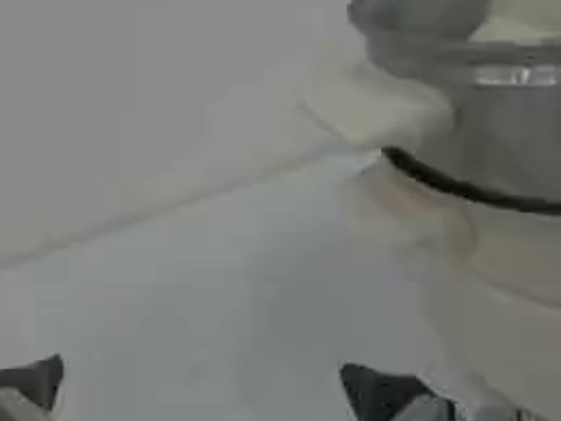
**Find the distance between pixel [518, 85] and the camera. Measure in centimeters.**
27.5 cm.

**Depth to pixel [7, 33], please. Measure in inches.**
25.9 in.

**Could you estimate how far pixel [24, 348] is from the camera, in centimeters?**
61.8 cm.

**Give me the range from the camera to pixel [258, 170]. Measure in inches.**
30.0 in.

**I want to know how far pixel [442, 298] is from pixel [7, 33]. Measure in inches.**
19.1 in.

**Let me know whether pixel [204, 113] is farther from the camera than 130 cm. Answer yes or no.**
No.

